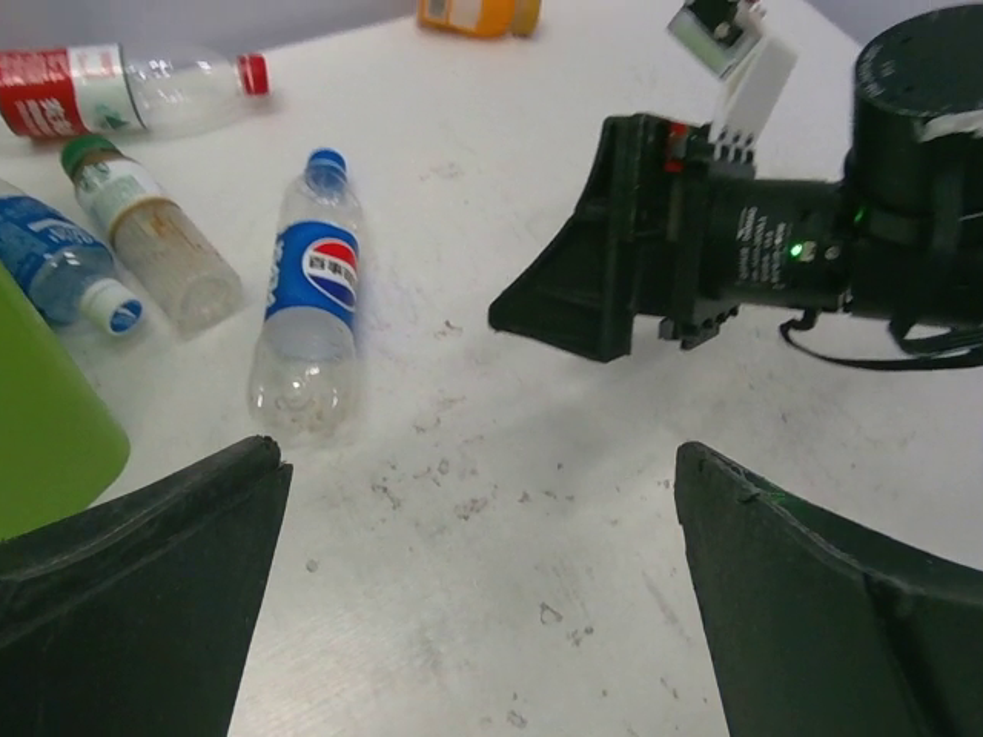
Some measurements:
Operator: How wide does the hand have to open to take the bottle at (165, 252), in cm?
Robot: 5.2 cm
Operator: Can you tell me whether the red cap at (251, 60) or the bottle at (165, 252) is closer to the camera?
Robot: the bottle
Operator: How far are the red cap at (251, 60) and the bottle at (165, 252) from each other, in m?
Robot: 0.206 m
